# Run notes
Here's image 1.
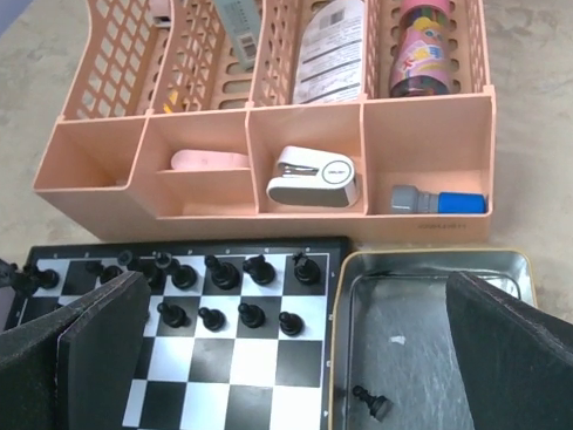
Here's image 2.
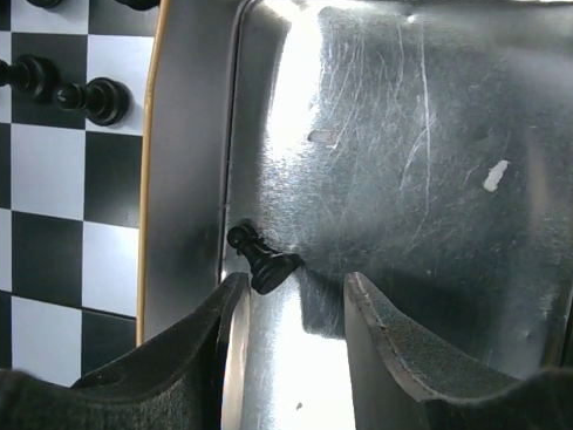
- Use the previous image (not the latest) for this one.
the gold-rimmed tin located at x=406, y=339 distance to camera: 34 centimetres
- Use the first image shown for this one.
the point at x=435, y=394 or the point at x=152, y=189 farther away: the point at x=152, y=189
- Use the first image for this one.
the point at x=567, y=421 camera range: 8 centimetres
